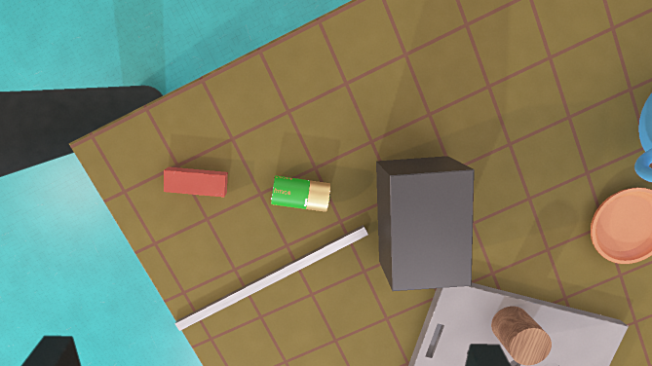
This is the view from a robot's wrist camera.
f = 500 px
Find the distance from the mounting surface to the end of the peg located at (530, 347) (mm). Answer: About 44mm.
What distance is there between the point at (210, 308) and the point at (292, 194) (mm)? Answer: About 143mm.
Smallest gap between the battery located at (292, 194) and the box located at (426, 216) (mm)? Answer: About 43mm.
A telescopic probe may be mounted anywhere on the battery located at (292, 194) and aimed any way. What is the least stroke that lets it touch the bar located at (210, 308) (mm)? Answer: About 32mm.
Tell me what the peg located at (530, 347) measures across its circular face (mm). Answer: About 37mm.
